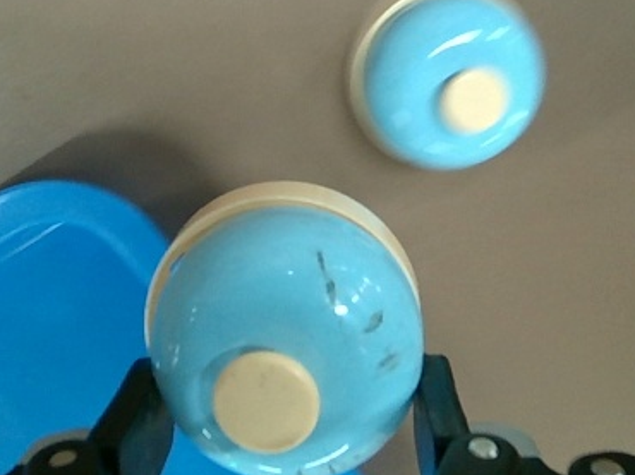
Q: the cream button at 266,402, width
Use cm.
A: 1.9 centimetres.
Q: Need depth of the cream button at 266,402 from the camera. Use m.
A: 0.119 metres.
